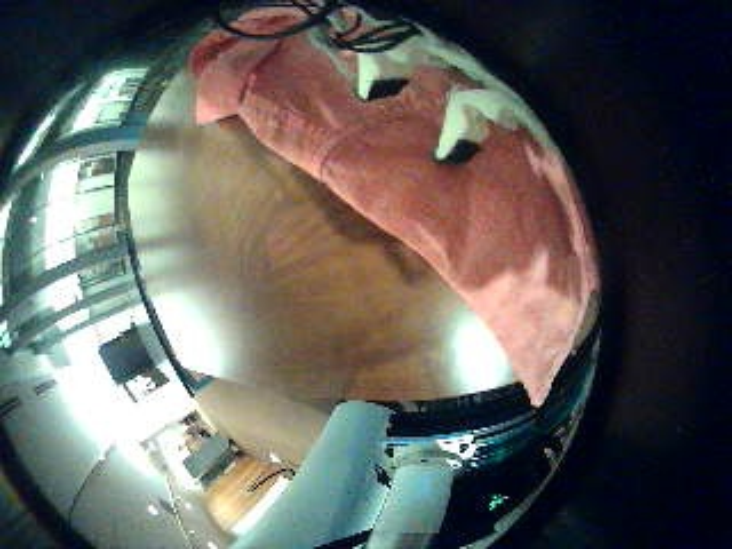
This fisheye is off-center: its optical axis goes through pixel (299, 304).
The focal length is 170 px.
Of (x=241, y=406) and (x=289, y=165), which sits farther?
(x=241, y=406)

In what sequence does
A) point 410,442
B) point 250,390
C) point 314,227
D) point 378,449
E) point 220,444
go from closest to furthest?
point 314,227
point 410,442
point 378,449
point 250,390
point 220,444

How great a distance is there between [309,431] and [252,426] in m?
1.517

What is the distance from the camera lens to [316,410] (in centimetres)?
141.4

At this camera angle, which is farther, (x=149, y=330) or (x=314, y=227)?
(x=149, y=330)

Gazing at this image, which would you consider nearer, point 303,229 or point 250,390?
point 303,229

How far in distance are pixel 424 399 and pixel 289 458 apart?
367.4cm

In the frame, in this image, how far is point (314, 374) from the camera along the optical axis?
0.134 meters

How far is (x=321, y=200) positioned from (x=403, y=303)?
2.79 inches

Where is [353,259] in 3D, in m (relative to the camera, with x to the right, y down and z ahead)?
(0.030, -0.024, 0.088)

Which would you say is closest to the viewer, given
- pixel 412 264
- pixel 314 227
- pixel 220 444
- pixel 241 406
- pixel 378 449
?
pixel 412 264

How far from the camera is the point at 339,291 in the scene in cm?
9.9

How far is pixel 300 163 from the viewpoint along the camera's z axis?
7.0 cm

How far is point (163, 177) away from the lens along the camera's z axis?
168 millimetres

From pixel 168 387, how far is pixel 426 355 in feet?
23.159

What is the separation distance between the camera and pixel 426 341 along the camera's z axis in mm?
80

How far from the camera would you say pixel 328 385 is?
0.428ft

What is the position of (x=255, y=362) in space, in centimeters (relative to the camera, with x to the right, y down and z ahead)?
(-4.6, 6.3, 17.6)

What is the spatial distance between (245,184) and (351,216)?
0.267 ft

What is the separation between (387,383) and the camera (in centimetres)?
10.1

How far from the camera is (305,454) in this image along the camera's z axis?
79.20 inches

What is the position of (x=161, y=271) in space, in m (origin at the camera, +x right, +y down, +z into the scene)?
(-0.248, -0.061, 0.257)

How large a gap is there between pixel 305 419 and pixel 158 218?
1.947 metres
